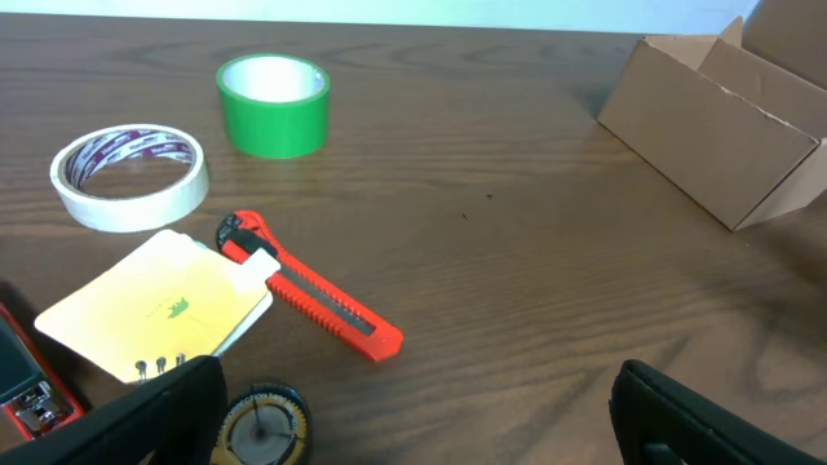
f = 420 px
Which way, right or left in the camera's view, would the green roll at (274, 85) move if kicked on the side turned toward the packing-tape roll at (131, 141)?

right

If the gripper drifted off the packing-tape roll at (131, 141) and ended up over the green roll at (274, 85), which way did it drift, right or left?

right

